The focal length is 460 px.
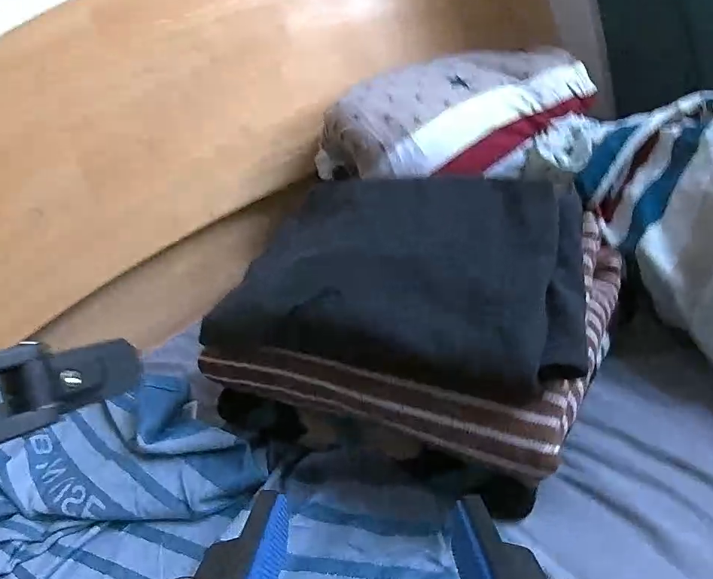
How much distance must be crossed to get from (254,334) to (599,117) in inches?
33.23

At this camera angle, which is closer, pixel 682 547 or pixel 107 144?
pixel 682 547

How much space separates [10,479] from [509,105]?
66.5 cm

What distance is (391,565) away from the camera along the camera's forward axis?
24.3 cm

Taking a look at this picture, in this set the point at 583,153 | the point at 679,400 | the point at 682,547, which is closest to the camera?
the point at 682,547

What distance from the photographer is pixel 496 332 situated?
230mm

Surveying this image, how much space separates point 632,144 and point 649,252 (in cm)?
14.9

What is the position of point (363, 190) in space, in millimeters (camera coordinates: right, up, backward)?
(5, 77, -353)

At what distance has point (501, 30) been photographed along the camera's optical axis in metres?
0.695

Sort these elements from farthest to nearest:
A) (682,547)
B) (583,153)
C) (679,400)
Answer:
1. (583,153)
2. (679,400)
3. (682,547)

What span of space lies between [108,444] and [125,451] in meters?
0.039

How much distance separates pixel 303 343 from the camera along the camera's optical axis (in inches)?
11.04

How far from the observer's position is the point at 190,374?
17.68 inches

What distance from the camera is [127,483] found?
1.065ft

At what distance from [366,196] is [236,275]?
0.967 feet

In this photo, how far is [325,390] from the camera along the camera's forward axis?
0.911 feet

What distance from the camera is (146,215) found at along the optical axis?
0.495 metres

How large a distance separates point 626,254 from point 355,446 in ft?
0.912

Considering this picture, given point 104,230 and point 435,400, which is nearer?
point 435,400

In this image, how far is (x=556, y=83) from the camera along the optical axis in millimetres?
496

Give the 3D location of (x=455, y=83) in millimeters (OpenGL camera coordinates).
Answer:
(110, 241, -487)

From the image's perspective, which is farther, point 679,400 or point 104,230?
point 104,230

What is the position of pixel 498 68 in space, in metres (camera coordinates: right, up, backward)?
(0.173, 0.284, -0.516)
